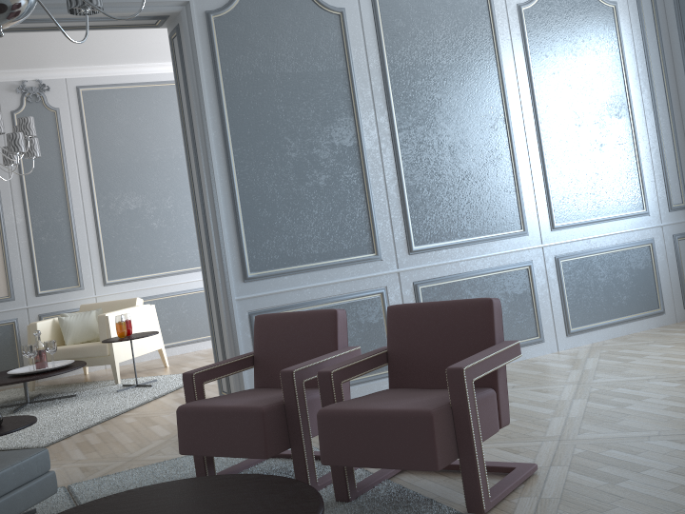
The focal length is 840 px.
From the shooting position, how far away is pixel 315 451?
3.60 meters

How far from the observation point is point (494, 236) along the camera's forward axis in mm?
5081

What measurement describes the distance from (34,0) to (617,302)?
4212 mm

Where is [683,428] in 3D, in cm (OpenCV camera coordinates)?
(130, 65, 327)

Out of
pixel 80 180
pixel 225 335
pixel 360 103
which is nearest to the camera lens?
pixel 225 335

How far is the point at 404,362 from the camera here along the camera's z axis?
3.16 m

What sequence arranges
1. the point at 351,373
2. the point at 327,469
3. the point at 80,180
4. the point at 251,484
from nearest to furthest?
the point at 251,484, the point at 351,373, the point at 327,469, the point at 80,180

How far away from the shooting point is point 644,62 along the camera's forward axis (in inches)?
223

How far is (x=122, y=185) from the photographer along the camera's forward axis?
776cm

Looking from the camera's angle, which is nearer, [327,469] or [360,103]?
[327,469]

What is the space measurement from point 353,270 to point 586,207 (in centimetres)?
170

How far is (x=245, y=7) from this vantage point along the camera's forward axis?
4.48 meters

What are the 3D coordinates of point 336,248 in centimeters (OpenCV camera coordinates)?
(-3, -5, 466)

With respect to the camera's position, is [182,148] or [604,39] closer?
[604,39]

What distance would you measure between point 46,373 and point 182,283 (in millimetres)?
2175

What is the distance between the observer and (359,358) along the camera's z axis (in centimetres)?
310

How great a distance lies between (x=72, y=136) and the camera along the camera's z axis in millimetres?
7595

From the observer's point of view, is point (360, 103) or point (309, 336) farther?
point (360, 103)

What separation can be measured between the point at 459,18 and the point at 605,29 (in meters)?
1.14

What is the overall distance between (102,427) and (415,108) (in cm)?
260

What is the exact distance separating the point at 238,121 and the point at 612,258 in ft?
8.60

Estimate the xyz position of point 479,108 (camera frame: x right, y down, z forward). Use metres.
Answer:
(0.83, -0.90, 5.09)

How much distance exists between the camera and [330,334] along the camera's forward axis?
3414mm
